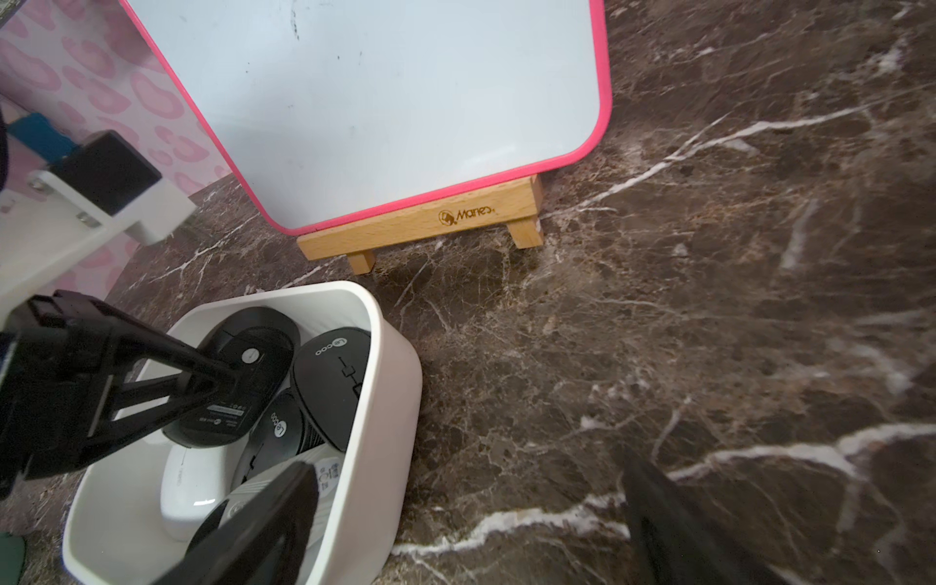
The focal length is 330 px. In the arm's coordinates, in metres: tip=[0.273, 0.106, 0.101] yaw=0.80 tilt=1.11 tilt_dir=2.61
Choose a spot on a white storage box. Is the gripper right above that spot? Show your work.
White storage box: pixel (118, 547)
Where the gripper would land: (545, 502)
Gap right in the image ≈ -0.261 m
Gap up in the image ≈ -0.021 m
Image right, in the arm's axes = (cos(yaw), sin(yaw)) = (cos(0.80), sin(0.80)) = (0.697, 0.717)
Image up, in the arm's axes = (-sin(yaw), cos(yaw)) = (-0.717, 0.697)
Move = gap right * image right + gap up * image up = -0.261 * (0.697, 0.717) + (-0.021) * (-0.717, 0.697) = (-0.167, -0.202) m
Target = tip + move = (0.273, 0.106) + (-0.167, -0.202) = (0.106, -0.096) m
Length of the move = sqrt((-0.167)^2 + (-0.202)^2) = 0.262 m
Lined up (within 0.02 m)? 0.262 >= 0.02, so no
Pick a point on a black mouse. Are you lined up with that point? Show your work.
Black mouse: pixel (255, 340)
Where the gripper would land: (545, 502)
Gap right in the image ≈ -0.169 m
Gap up in the image ≈ 0.088 m
Image right, in the arm's axes = (cos(yaw), sin(yaw)) = (cos(0.80), sin(0.80)) = (0.697, 0.717)
Image up, in the arm's axes = (-sin(yaw), cos(yaw)) = (-0.717, 0.697)
Move = gap right * image right + gap up * image up = -0.169 * (0.697, 0.717) + 0.088 * (-0.717, 0.697) = (-0.181, -0.060) m
Target = tip + move = (0.273, 0.106) + (-0.181, -0.060) = (0.092, 0.046) m
Length of the move = sqrt((-0.181)^2 + (-0.060)^2) = 0.191 m
Lined up (within 0.02 m)? 0.191 >= 0.02, so no
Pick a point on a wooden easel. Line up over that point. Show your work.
Wooden easel: pixel (508, 204)
Where the gripper would land: (545, 502)
Gap right in the image ≈ 0.012 m (as if seen from straight overhead; perspective puts the point's pixel left of the landing spot)
Gap up in the image ≈ 0.134 m
Image right, in the arm's axes = (cos(yaw), sin(yaw)) = (cos(0.80), sin(0.80)) = (0.697, 0.717)
Image up, in the arm's axes = (-sin(yaw), cos(yaw)) = (-0.717, 0.697)
Move = gap right * image right + gap up * image up = 0.012 * (0.697, 0.717) + 0.134 * (-0.717, 0.697) = (-0.088, 0.102) m
Target = tip + move = (0.273, 0.106) + (-0.088, 0.102) = (0.185, 0.208) m
Length of the move = sqrt((-0.088)^2 + 0.102^2) = 0.135 m
Already lined up (within 0.02 m)? 0.135 >= 0.02, so no
